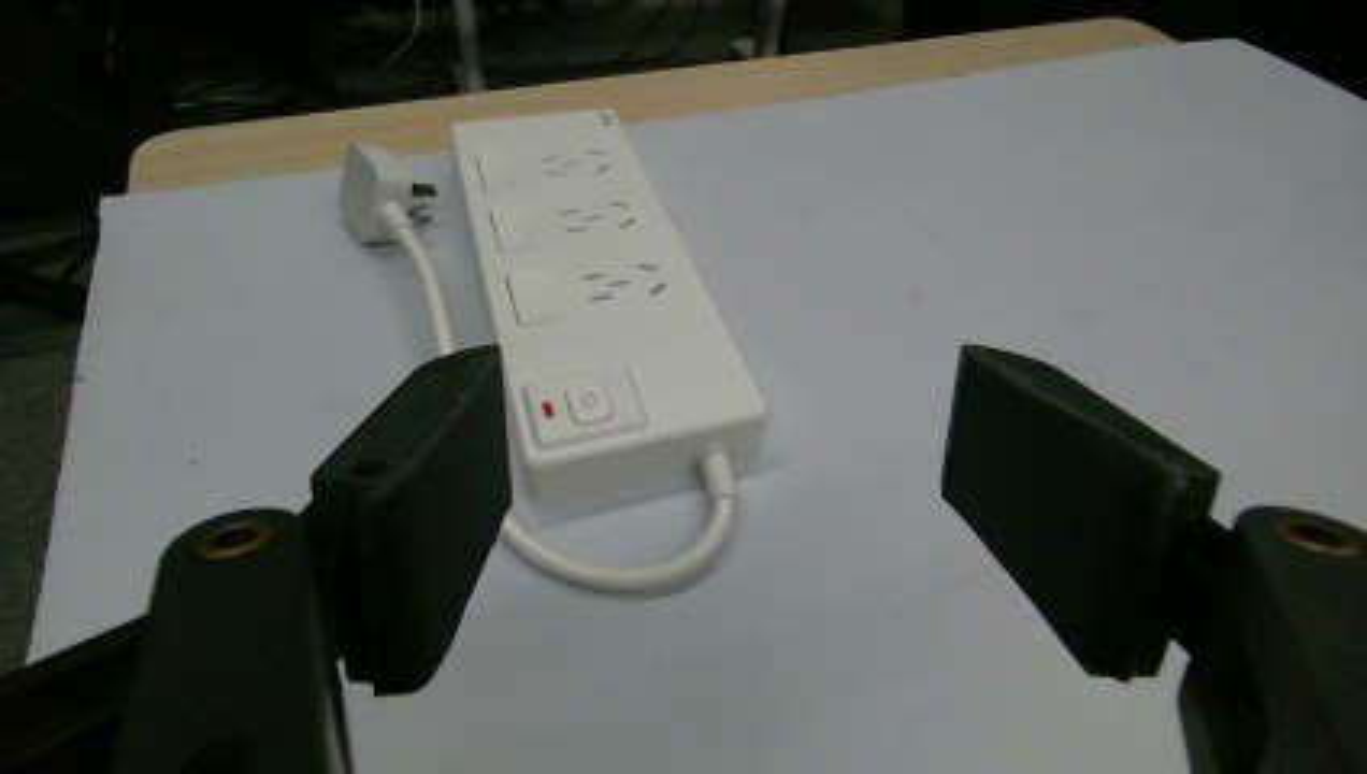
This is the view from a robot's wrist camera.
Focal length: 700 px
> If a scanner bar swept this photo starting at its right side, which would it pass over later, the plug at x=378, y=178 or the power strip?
the plug
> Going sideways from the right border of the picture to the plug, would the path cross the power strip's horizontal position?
yes
